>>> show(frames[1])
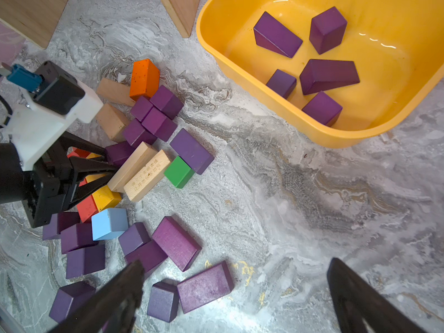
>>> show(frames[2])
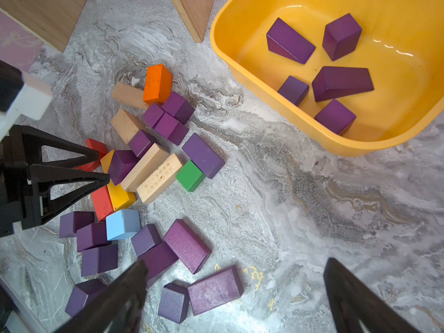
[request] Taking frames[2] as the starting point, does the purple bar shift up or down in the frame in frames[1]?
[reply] Down
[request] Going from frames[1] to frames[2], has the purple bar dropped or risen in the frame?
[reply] Risen
